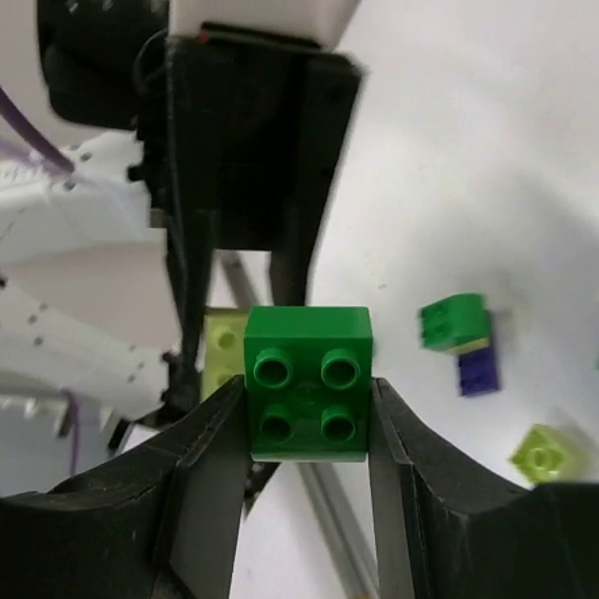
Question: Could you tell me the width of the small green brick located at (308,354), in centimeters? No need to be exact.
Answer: 3 centimeters

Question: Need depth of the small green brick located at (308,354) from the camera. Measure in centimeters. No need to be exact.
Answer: 13 centimeters

